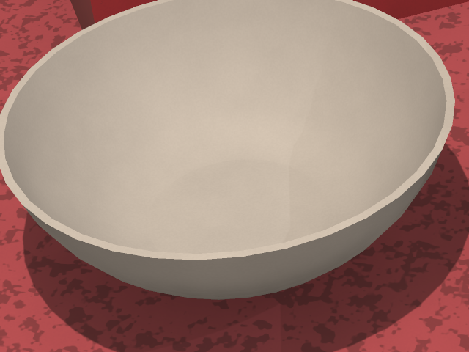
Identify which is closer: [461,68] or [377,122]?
[377,122]

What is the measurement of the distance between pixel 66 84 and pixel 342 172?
0.113 metres

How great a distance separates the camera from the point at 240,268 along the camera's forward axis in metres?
0.480

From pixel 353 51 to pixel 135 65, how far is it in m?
0.088

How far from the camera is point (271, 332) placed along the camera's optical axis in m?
0.523

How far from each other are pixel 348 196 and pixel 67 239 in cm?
12.3

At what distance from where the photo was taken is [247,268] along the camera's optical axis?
0.480m

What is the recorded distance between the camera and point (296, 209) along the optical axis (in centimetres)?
56.8

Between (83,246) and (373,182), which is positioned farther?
(373,182)

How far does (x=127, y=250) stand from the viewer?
0.481 m

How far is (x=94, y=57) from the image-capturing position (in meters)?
0.591

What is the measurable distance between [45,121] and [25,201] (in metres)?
0.069

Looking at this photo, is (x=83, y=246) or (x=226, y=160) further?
(x=226, y=160)

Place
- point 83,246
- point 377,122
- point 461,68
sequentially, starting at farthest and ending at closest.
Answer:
point 461,68 → point 377,122 → point 83,246

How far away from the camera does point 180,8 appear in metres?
0.602

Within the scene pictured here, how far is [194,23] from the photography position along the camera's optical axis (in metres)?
0.605

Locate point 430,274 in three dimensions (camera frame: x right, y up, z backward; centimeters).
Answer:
(7.1, -3.5, -53.8)

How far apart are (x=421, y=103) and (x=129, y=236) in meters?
0.120

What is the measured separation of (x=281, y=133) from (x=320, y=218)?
0.170 feet

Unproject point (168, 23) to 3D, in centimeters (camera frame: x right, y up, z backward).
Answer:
(-2.6, 6.1, -60.3)

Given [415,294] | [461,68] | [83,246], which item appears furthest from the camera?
[461,68]

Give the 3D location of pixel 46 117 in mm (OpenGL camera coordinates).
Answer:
(-72, 22, -571)

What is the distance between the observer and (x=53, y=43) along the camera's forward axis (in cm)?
68.6
